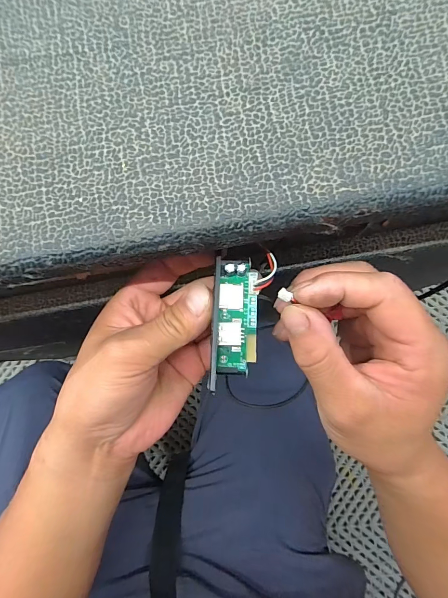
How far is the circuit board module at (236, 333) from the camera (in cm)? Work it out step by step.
Endpoints: (221, 258), (213, 392)
Physical size ~ 7.3 cm
Apparent size = sqrt((221 - 213)**2 + (392 - 258)**2) = 134 px
Focal length ~ 330 px
Distance = focal length * physical size / apparent size = 330 * 7.3 / 134 = 18.0 cm
